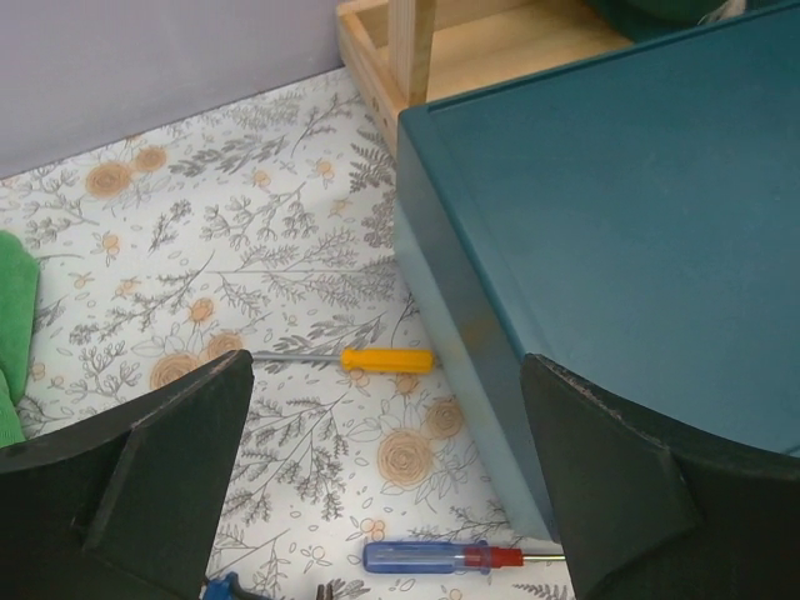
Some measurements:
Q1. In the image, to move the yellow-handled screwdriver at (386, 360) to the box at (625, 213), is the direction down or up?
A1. up

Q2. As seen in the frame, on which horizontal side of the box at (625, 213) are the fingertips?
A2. left

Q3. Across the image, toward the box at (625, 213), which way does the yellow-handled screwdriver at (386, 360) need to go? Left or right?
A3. right

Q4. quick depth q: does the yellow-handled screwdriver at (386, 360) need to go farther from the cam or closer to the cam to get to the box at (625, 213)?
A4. closer

